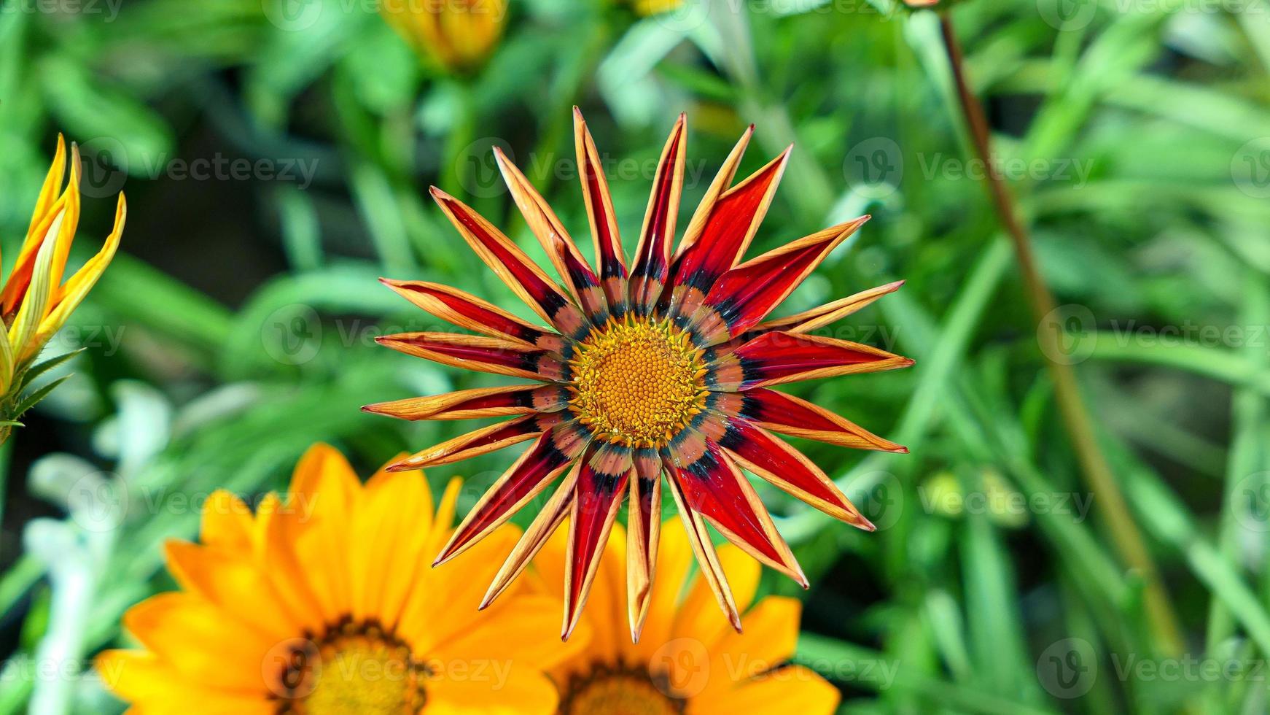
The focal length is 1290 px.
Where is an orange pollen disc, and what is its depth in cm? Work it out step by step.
Location: (636, 381)
Opposite edges: (571, 382), (703, 379)
Size in the image = sqrt((703 - 571)**2 + (382 - 379)**2) = 132 px
Physical size ~ 2.0 cm
Distance from the camera = focal length * physical size / size in the image = 1290 * 2.0 / 132 = 19.5 cm
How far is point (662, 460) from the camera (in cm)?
18.8
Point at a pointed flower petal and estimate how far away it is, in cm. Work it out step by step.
Location: (658, 224)
Opposite edges: (640, 313), (681, 114)
Size in the image = sqrt((681 - 640)**2 + (313 - 114)**2) = 203 px
Physical size ~ 2.8 cm
Distance from the camera = focal length * physical size / size in the image = 1290 * 2.8 / 203 = 17.8 cm
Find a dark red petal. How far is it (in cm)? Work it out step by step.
Location: (601, 214)
Opposite edges: (575, 107), (621, 313)
Size in the image = sqrt((621 - 575)**2 + (313 - 107)**2) = 211 px
Physical size ~ 2.9 cm
Distance from the camera = focal length * physical size / size in the image = 1290 * 2.9 / 211 = 17.7 cm
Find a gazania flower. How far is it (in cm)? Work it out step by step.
Location: (643, 373)
Opposite edges: (364, 408), (905, 358)
Size in the image = sqrt((905 - 364)**2 + (408 - 358)**2) = 543 px
Physical size ~ 7.6 cm
Distance from the camera = focal length * physical size / size in the image = 1290 * 7.6 / 543 = 18.1 cm
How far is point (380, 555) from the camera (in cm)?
21.0
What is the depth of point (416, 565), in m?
0.205
